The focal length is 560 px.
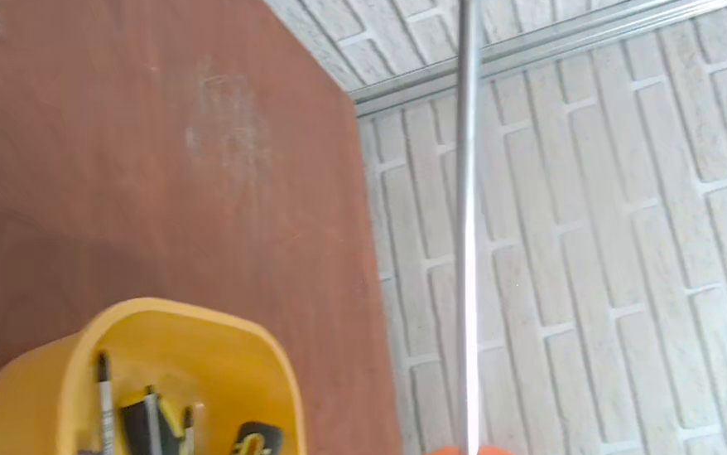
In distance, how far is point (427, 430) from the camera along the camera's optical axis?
69.5 cm

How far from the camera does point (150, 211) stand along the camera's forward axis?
390 millimetres

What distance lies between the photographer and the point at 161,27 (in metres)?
0.456

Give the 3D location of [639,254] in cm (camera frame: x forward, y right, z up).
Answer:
(63.8, 34.4, -3.1)

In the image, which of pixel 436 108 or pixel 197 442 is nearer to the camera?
pixel 197 442

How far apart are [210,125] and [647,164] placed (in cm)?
50.9

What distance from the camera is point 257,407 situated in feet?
1.198

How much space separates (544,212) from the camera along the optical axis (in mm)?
705

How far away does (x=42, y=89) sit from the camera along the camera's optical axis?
34.3cm

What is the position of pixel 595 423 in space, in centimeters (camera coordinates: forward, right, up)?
(61.5, 28.0, -22.0)

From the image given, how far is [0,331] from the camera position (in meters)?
0.285

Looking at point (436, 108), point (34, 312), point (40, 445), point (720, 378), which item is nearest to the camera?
point (40, 445)

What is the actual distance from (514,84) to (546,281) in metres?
0.266

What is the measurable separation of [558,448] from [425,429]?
169 mm

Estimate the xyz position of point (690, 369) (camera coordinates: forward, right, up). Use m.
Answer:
(0.581, 0.382, -0.155)

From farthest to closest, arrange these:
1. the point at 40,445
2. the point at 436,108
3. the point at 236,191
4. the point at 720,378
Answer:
the point at 436,108 > the point at 720,378 > the point at 236,191 > the point at 40,445

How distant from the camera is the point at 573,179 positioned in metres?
0.697

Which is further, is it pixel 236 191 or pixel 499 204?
pixel 499 204

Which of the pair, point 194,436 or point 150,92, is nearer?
point 194,436

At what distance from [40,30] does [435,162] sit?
51.3 cm

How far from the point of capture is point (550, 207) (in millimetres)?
703

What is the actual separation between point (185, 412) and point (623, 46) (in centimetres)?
66.1

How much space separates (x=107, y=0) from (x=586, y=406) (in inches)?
23.13
